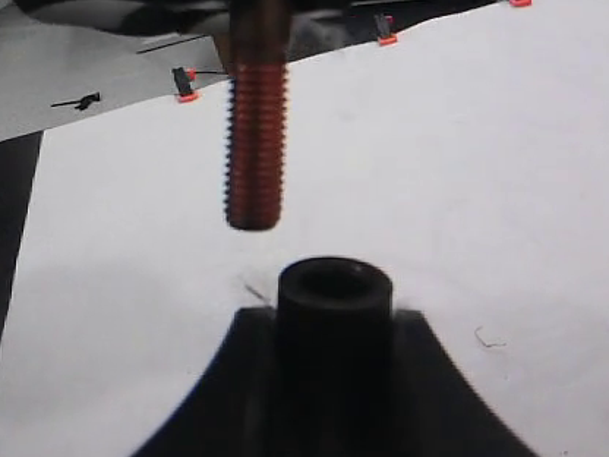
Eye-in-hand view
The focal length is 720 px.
the black sleeve at pixel (335, 372) depth from viewpoint (centimeters): 10.1
the surface at (106, 226) observed depth (centimeters): 50.3
the surface at (599, 283) or the surface at (395, 378) in front: surface at (395, 378)
the surface at (410, 273) depth (from camera) (centimeters): 39.7
closer to camera (the surface at (606, 22) vs the surface at (12, 22)): surface at (606, 22)
the surface at (368, 47) z distance from camera (centimeters): 66.2
